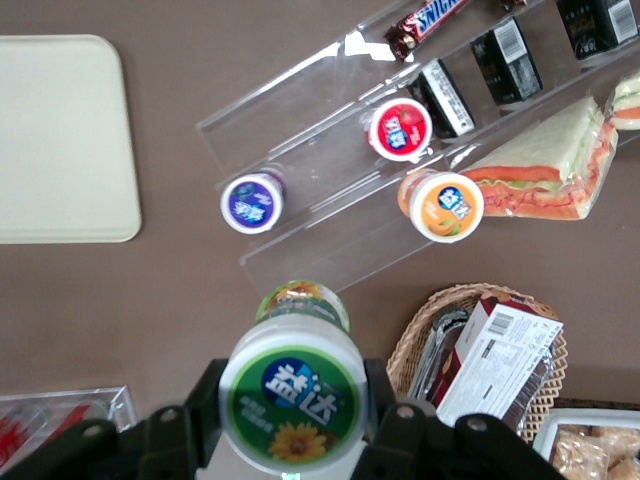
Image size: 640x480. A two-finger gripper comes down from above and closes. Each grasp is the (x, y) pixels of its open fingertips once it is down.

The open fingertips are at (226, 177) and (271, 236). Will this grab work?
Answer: Yes

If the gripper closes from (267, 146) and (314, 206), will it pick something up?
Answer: No

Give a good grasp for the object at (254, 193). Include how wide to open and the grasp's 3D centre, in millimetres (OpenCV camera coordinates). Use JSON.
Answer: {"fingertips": [[232, 171], [280, 230]], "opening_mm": 76, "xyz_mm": [-68, -40, 392]}

